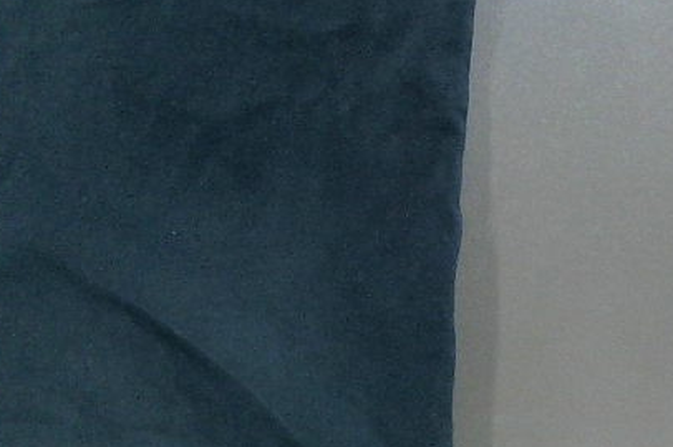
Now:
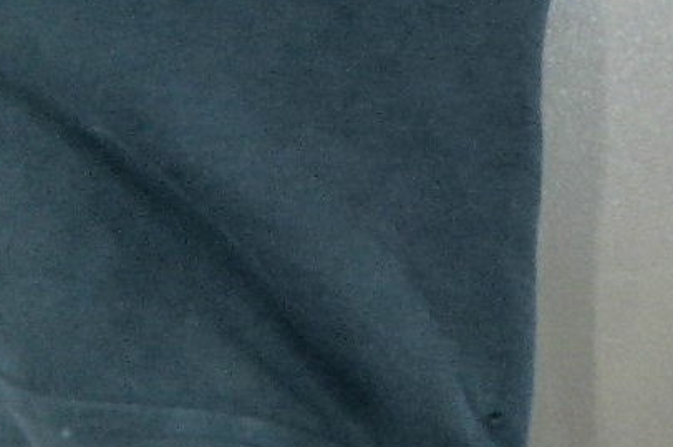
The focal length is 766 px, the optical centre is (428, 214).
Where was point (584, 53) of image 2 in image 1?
[483, 276]
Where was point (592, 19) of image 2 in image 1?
[488, 253]
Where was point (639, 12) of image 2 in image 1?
[518, 249]
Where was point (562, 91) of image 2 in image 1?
[470, 301]
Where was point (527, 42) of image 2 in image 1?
[446, 275]
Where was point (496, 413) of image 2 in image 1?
out of view
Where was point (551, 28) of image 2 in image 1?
[462, 260]
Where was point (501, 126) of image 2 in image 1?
[430, 330]
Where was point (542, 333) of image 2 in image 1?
out of view
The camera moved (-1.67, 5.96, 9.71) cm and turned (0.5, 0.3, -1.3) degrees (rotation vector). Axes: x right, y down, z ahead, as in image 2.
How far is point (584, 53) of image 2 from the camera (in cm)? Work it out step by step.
Same point in image 1: (483, 276)
Lens distortion: small
With the camera's turn undone = (483, 276) rotated by (-0.5, -0.3, 1.3) degrees = (478, 284)
Parallax in y = 284 - 53 = 231 px
Pixels from centre = 284 - 214 = 70 px
Depth = (focal length * move down - pixels from centre * move ahead) / parallax = (766 * 5.96 - 70 * 9.71) / 231 = (4565.36 - 679.7) / 231 = 3885.66 / 231 = 16.8 cm
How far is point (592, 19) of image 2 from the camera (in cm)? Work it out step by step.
Same point in image 1: (488, 253)
Lens distortion: small
With the camera's turn undone = (488, 253) rotated by (-0.5, -0.3, 1.3) degrees = (483, 261)
Parallax in y = 261 - 19 = 242 px
Pixels from centre = 261 - 214 = 47 px
Depth = (focal length * move down - pixels from centre * move ahead) / parallax = (766 * 5.96 - 47 * 9.71) / 242 = (4565.36 - 456.37) / 242 = 4108.99 / 242 = 17.0 cm
